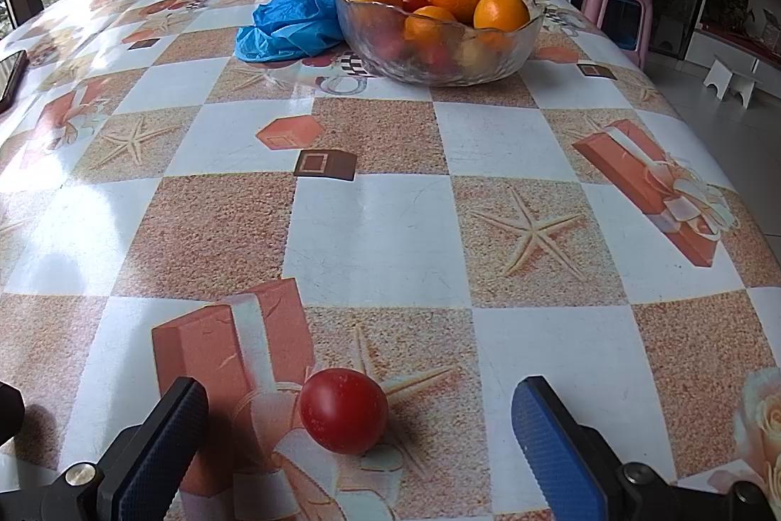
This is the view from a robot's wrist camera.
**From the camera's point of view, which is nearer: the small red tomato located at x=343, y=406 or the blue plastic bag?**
the small red tomato

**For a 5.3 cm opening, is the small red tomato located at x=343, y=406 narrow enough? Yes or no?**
yes

